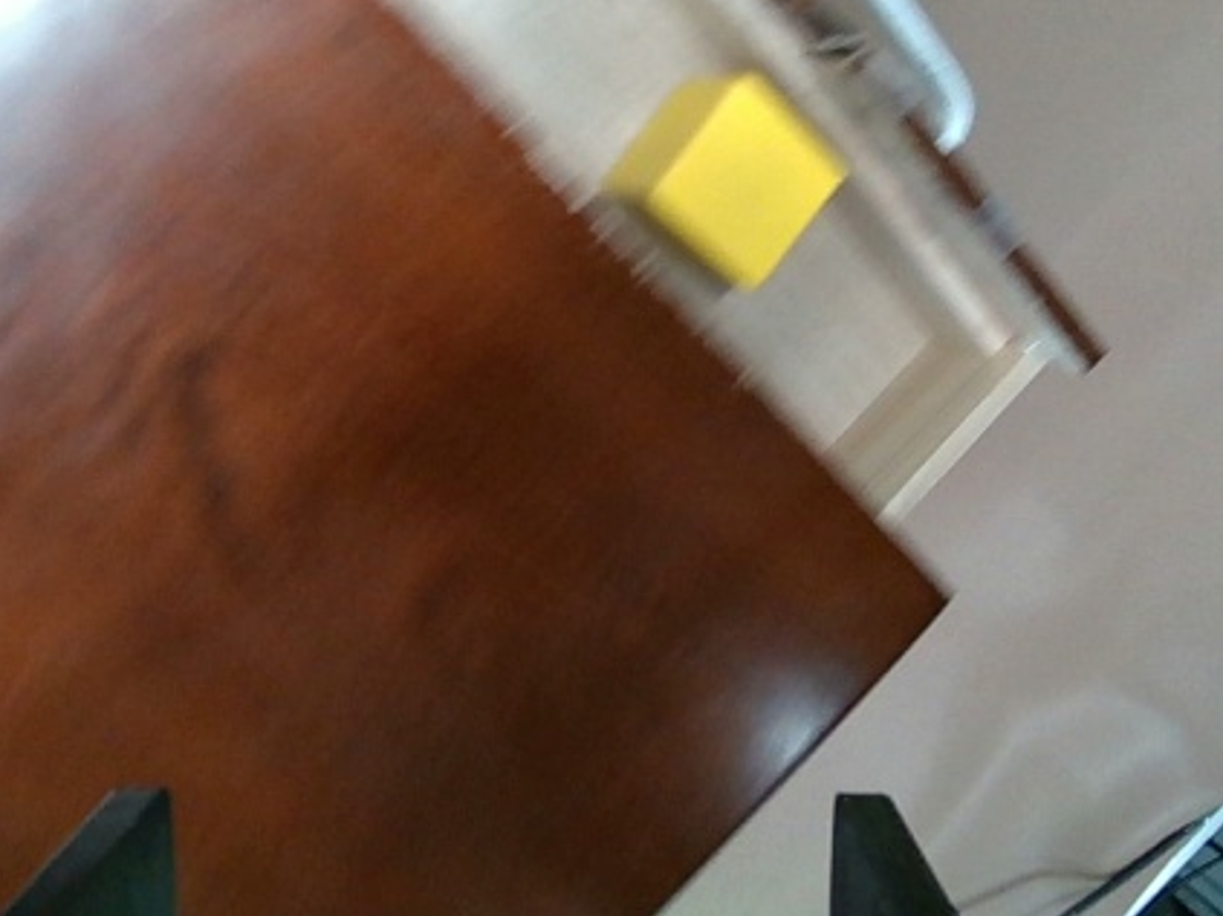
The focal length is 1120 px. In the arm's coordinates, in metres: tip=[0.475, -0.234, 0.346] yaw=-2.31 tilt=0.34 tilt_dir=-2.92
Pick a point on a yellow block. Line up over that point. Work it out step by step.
Yellow block: pixel (730, 169)
Going straight down, the gripper lands at: (381, 484)
Gap right in the picture ≈ 0.125 m
Gap up in the picture ≈ 0.073 m
Picture right, in the arm's axes = (cos(yaw), sin(yaw)) = (cos(-2.31), sin(-2.31)) = (-0.674, -0.739)
Picture up, in the arm's axes = (-sin(yaw), cos(yaw)) = (0.739, -0.674)
Move = gap right × picture right + gap up × picture up = 0.125 × (-0.674, -0.739) + 0.073 × (0.739, -0.674) = (-0.030, -0.142) m
Target = tip + move = (0.475, -0.234) + (-0.030, -0.142) = (0.445, -0.376) m
Distance to move = √((-0.030)² + (-0.142)²) = 0.145 m
Lined up to begin with (within 0.02 m)? 0.145 ≥ 0.02, so no
